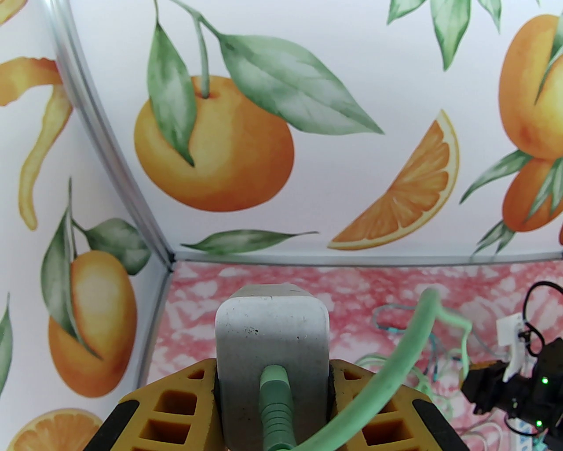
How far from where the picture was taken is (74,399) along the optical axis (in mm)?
340

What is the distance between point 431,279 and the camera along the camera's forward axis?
57.3 cm

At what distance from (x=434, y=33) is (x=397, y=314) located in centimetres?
50.1

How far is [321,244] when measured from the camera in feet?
2.058

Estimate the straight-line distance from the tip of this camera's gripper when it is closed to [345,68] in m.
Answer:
0.368

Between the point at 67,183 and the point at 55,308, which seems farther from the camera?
the point at 67,183

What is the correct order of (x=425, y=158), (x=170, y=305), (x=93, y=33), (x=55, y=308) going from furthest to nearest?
1. (x=170, y=305)
2. (x=425, y=158)
3. (x=55, y=308)
4. (x=93, y=33)

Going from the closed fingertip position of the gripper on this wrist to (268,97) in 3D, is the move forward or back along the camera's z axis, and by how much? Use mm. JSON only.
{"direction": "forward", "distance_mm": 296}

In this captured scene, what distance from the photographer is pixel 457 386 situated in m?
0.416

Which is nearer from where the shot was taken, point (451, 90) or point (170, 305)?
point (451, 90)

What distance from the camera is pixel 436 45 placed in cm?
28.5

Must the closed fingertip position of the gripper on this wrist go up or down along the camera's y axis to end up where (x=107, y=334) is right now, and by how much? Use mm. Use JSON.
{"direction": "down", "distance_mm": 159}

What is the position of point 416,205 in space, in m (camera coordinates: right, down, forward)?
(0.268, -0.040, 0.512)

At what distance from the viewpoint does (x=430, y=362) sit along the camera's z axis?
0.461 metres

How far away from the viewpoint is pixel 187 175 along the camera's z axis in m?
0.512

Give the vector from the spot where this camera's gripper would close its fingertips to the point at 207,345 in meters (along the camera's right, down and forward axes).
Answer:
(-0.122, 0.182, 0.442)

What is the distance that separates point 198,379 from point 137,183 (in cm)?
53.8

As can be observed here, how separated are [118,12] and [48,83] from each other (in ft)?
0.472

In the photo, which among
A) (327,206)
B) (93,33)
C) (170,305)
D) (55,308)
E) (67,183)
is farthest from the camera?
(170,305)

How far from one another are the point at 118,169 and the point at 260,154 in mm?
264

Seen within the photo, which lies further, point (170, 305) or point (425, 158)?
point (170, 305)

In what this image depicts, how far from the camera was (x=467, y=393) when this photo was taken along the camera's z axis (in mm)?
304

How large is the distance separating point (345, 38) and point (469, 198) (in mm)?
383

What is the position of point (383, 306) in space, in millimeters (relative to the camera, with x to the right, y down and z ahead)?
(220, 159, 551)

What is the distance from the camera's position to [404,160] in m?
0.440

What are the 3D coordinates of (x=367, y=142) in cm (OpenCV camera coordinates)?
(14.4, -12.8, 42.7)

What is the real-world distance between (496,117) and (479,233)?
30.0cm
